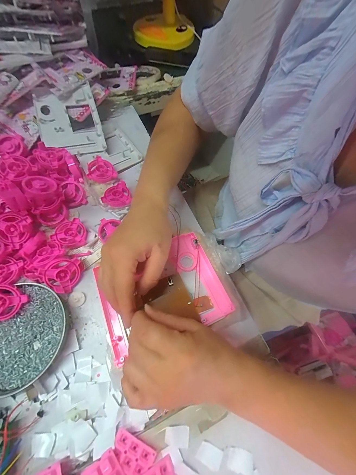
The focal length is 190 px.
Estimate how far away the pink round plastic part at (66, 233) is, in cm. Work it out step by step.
Edge pixels: (50, 235), (87, 235)
Real size ≈ 6.4 cm
Apparent size = 87 − 50 = 37 px
Distance = focal length × real size ÷ apparent size = 190 × 6.4 ÷ 37 = 32.9 cm
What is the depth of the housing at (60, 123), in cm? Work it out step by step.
Edge pixels: (86, 82), (104, 152)
Real size ≈ 14.8 cm
Apparent size = √((104 − 86)² + (152 − 82)²) = 72 px
Distance = focal length × real size ÷ apparent size = 190 × 14.8 ÷ 72 = 39.1 cm
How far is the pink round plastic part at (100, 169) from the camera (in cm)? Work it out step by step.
Edge pixels: (86, 174), (118, 174)
Real size ≈ 6.3 cm
Apparent size = 118 − 86 = 32 px
Distance = focal length × real size ÷ apparent size = 190 × 6.3 ÷ 32 = 37.4 cm
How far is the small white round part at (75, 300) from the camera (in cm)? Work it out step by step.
Edge pixels: (67, 299), (86, 299)
Real size ≈ 2.8 cm
Apparent size = 86 − 67 = 19 px
Distance = focal length × real size ÷ apparent size = 190 × 2.8 ÷ 19 = 28.0 cm
